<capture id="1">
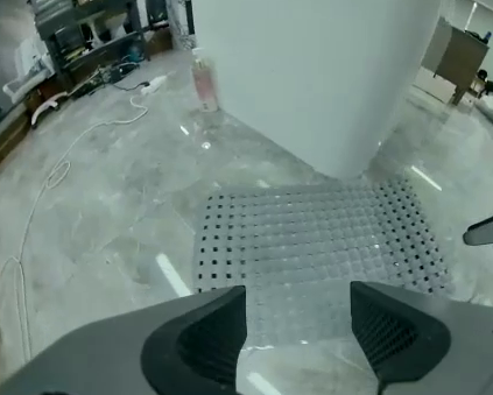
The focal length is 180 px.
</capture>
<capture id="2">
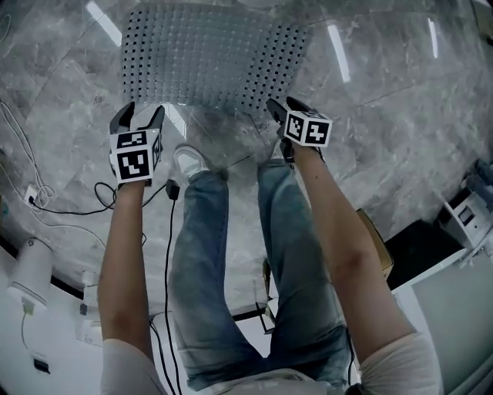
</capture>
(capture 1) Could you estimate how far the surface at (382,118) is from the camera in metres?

around 0.304 meters

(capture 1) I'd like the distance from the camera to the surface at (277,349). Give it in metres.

around 0.258 meters

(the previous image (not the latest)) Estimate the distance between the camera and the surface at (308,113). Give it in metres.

around 0.401 meters

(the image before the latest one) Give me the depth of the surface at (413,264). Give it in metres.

around 0.281 meters

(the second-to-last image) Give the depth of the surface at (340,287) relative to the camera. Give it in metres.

around 0.300 meters

